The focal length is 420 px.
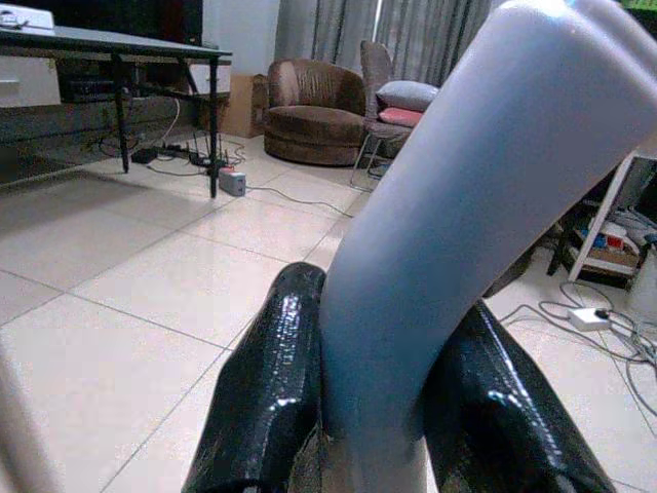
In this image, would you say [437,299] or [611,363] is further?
[611,363]

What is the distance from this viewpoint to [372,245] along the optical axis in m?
0.063

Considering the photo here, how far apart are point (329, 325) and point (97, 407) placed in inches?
37.19

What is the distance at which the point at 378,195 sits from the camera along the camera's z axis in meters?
0.066

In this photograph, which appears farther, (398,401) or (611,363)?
(611,363)

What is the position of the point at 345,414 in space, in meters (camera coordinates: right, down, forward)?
(0.003, 0.029, 0.071)

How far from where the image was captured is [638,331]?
129.7 centimetres

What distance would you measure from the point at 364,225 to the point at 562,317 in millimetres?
1477

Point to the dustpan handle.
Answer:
[462, 217]

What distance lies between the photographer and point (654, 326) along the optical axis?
4.357 ft

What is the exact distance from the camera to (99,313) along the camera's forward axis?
41.90 inches

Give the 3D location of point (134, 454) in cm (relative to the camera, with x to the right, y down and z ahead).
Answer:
(-35.6, 38.5, 76.6)

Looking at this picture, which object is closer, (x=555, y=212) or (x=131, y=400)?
(x=555, y=212)

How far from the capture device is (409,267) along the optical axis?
0.196 feet

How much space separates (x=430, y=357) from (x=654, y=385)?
136.7 cm

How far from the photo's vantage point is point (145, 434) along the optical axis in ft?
2.611

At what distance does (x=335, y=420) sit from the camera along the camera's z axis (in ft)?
0.239

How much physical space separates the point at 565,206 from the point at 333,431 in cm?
5.4
